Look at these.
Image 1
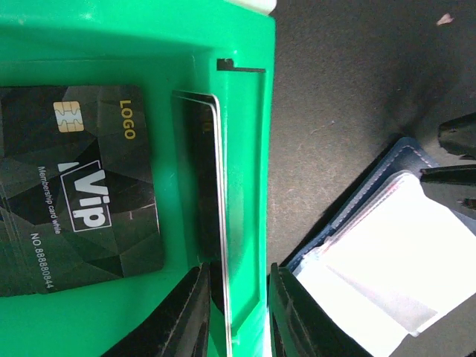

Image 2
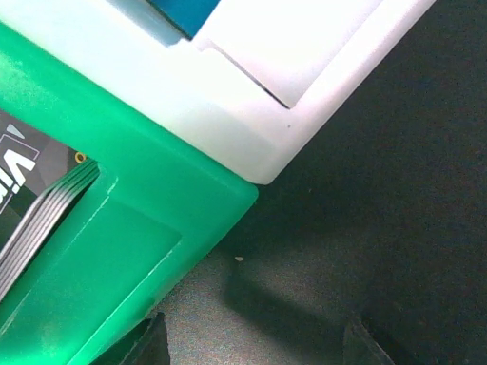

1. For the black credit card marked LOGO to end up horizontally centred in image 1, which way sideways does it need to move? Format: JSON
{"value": "right"}
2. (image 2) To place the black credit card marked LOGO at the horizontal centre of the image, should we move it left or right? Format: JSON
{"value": "right"}
